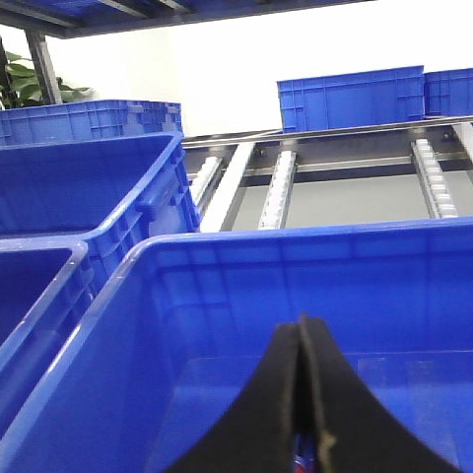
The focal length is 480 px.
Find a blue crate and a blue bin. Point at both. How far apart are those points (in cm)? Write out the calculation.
Blue crate: at (377, 98), depth ≈ 145.4 cm
Blue bin: at (21, 295), depth ≈ 53.1 cm
Offset in the image plane ≈ 71.7 cm
Depth offset = 145.4 − 53.1 = 92.3 cm
Distance = √(offset in the image plane² + depth offset²) = √(71.7² + 92.3²) = 116.9 cm
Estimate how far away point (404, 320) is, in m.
0.505
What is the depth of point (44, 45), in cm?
199.7
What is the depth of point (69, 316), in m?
0.450
